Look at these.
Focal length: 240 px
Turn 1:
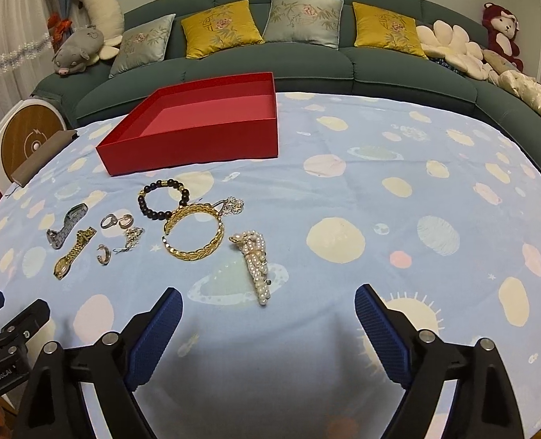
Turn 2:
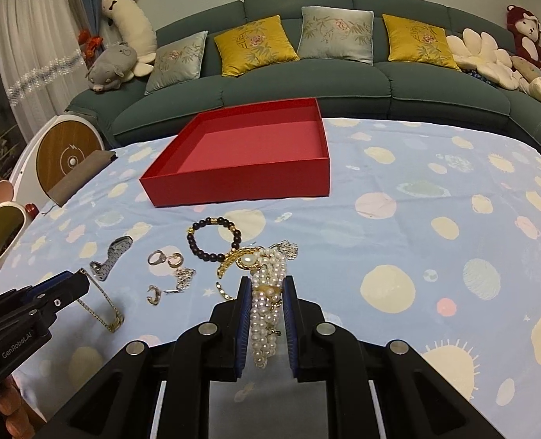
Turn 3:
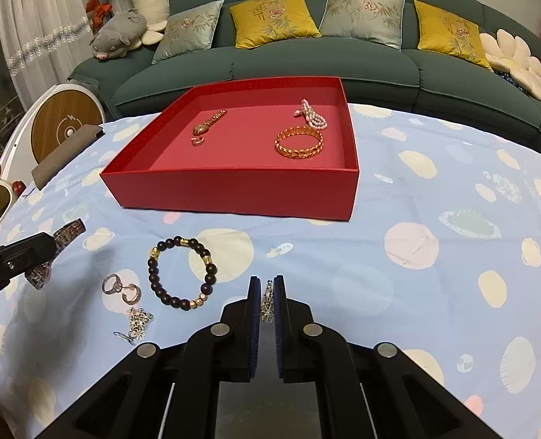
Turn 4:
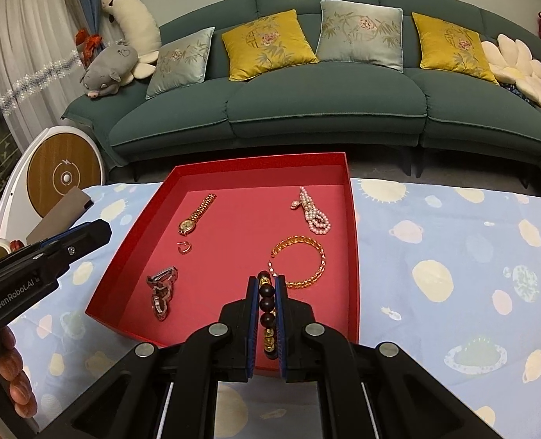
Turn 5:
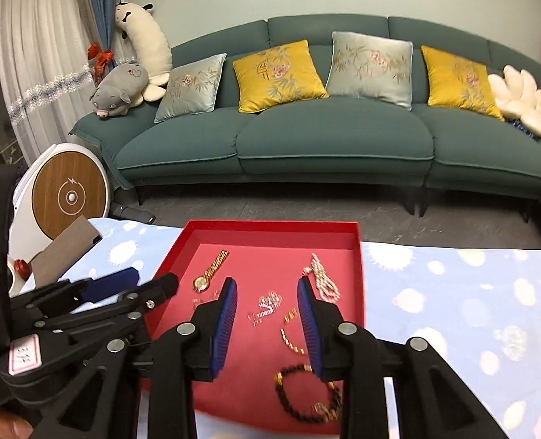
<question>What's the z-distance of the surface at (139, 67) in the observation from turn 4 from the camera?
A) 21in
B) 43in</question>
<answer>B</answer>
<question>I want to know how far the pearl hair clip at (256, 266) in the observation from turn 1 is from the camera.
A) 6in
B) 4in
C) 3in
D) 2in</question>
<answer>A</answer>
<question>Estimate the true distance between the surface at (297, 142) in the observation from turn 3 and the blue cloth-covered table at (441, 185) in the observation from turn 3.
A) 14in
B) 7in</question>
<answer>B</answer>
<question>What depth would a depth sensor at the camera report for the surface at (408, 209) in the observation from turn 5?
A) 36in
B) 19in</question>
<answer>A</answer>
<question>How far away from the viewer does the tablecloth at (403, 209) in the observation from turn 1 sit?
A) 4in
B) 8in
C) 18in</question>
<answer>B</answer>
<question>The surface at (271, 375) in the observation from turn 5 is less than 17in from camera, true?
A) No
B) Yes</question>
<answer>B</answer>
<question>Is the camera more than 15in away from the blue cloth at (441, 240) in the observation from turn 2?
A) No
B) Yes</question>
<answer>A</answer>
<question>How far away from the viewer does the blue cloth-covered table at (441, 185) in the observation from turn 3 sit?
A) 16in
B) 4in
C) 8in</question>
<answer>C</answer>
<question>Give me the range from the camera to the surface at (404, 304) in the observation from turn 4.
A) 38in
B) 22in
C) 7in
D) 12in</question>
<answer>C</answer>
